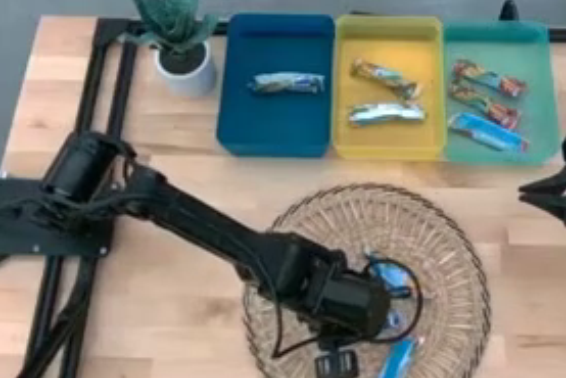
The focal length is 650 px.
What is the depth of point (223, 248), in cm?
70.9
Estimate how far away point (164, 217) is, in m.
0.679
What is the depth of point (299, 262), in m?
0.744
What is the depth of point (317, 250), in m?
0.767
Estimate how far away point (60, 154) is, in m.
0.697
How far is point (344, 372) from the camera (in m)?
0.827
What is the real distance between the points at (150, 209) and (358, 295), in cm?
25.1
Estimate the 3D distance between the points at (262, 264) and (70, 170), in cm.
22.7
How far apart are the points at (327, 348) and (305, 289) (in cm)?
12.5
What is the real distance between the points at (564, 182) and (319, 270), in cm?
35.8
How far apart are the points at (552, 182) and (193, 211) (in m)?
0.477
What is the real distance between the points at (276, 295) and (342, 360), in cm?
16.7
